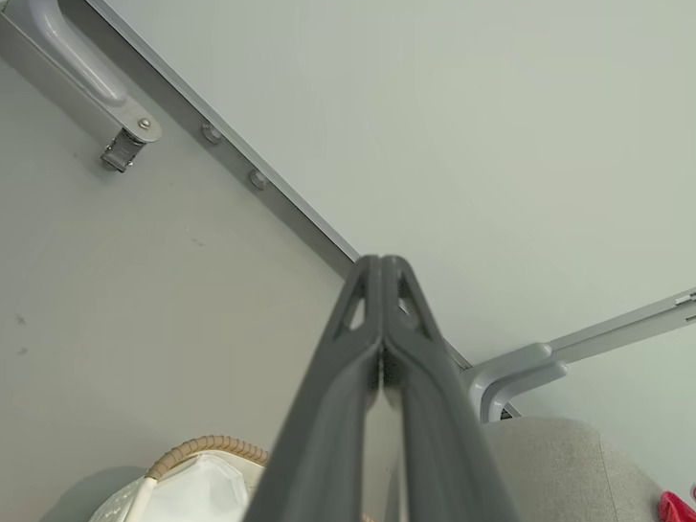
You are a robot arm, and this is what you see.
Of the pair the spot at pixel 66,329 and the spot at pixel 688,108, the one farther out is the spot at pixel 688,108.
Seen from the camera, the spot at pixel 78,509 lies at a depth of 15.2 inches.
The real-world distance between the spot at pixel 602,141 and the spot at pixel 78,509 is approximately 28.9 inches.
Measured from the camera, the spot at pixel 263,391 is 22.6 inches away.
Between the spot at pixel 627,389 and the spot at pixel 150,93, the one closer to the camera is the spot at pixel 150,93.
